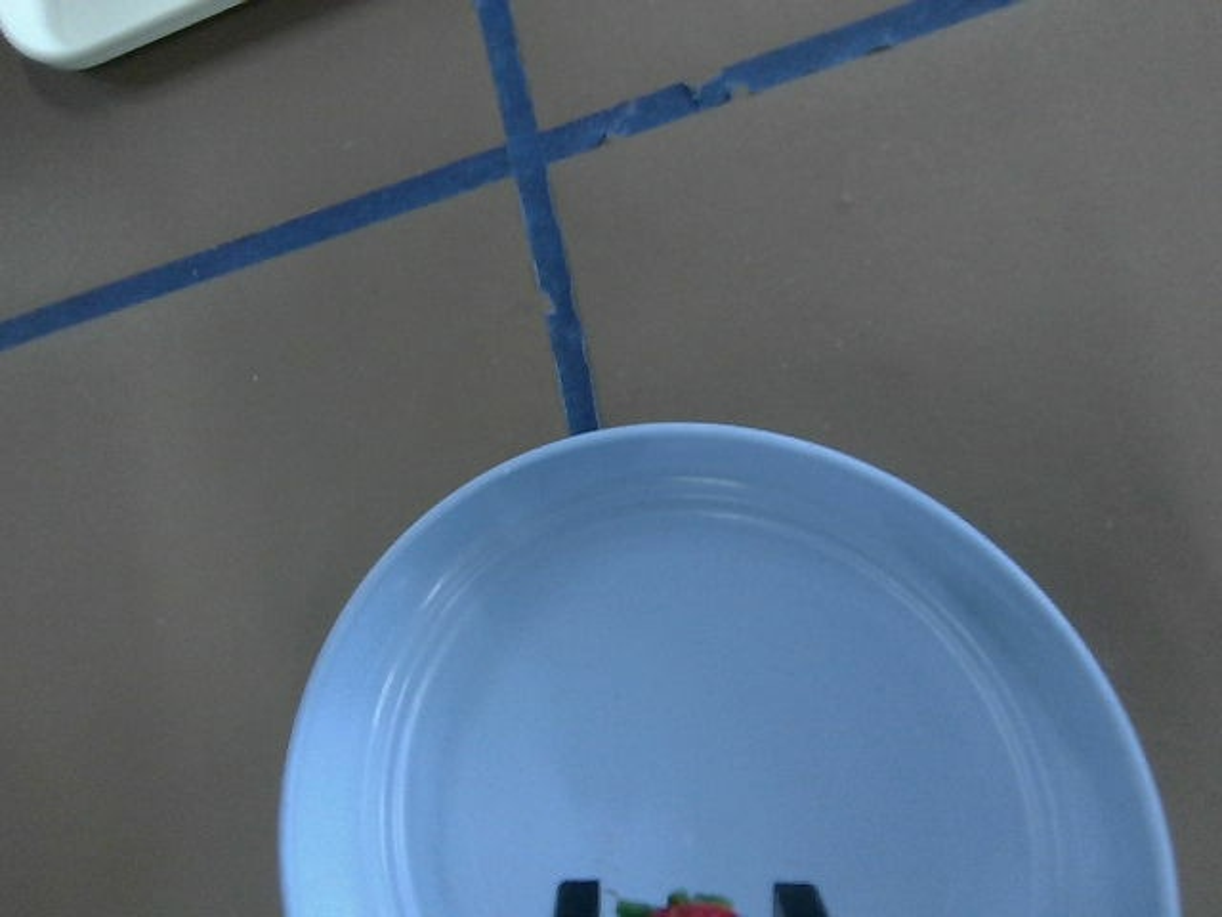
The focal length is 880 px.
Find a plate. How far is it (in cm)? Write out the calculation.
Pixel: (701, 658)
Edges: (316, 670), (1098, 670)
Span in the image = 1098 - 316 = 782 px
Physical span ≈ 18.3 cm
Distance = focal length * physical span / span in the image = 880 * 18.3 / 782 = 20.6 cm
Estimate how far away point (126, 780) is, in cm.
25.8
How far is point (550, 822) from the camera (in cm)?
22.7
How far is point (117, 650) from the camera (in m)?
0.26
